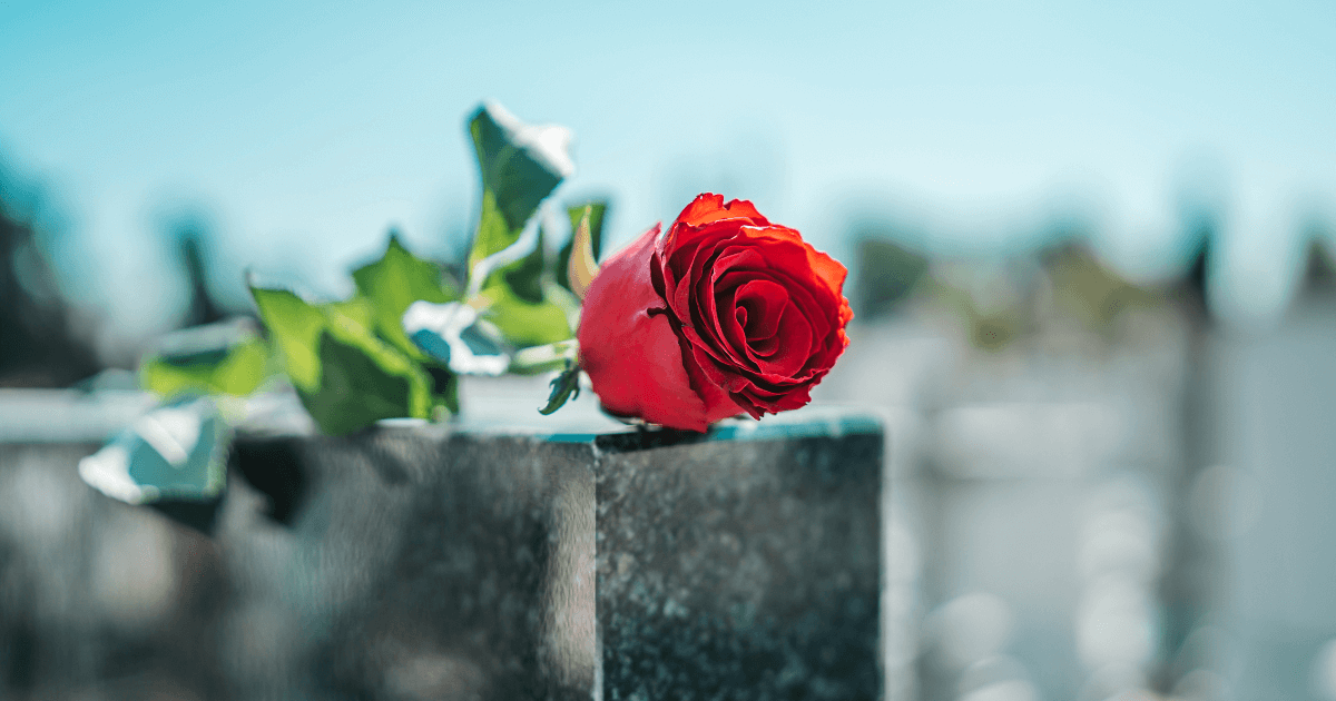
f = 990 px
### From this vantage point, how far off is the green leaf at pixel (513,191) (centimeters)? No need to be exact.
Somewhere near 27 centimeters.

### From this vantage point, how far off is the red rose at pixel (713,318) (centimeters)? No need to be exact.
Somewhere near 21 centimeters.

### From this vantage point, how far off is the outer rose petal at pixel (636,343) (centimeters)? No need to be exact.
Somewhere near 23 centimeters.

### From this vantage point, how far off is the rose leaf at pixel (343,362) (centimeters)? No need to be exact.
Somewhere near 29 centimeters.

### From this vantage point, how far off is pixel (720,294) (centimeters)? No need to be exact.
Somewhere near 22 centimeters.

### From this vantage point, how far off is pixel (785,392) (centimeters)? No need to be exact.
Somewhere near 22 centimeters.

